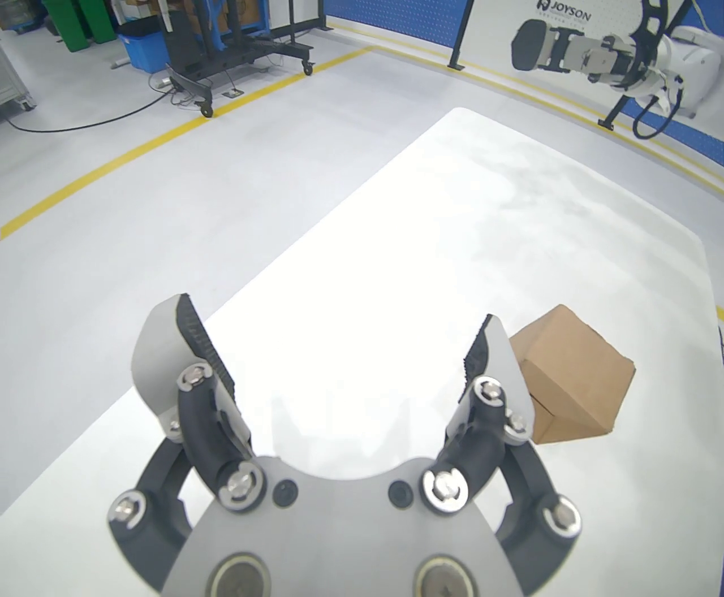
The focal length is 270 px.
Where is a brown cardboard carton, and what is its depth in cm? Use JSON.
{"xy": [577, 376], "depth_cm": 20.6}
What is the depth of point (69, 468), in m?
0.198
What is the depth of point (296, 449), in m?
0.227
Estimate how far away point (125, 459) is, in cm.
20.6
